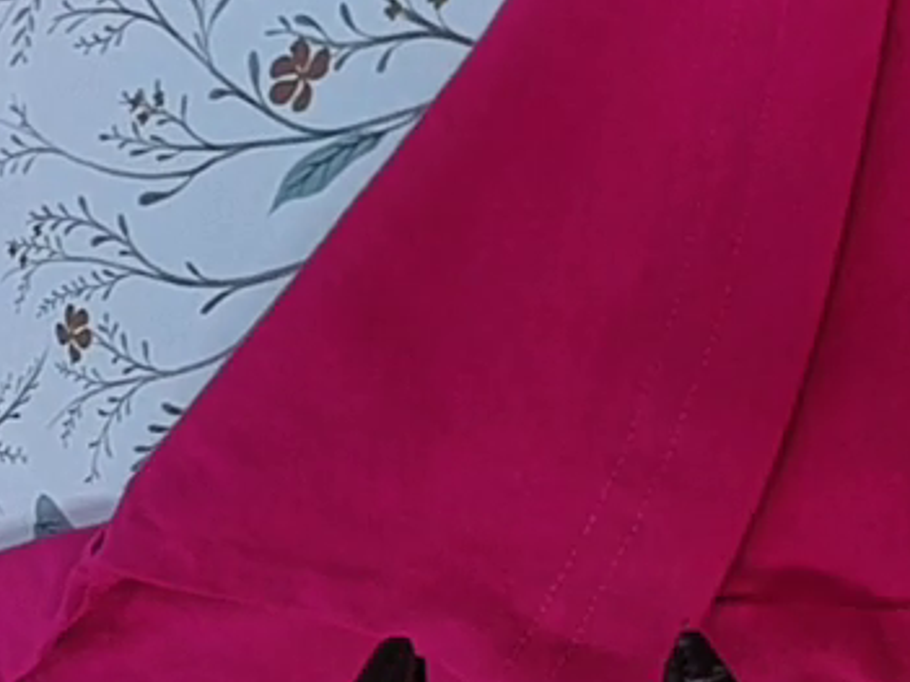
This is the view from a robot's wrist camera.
Operator: If someone looks at a mirrored copy of this photo, which side, right or left, should they search for the red cloth at (745, 320)?
Robot: Left.
Operator: Suppose you trimmed away the right half of the picture. Would most of the floral cloth at (14, 169) remain?
Robot: Yes.
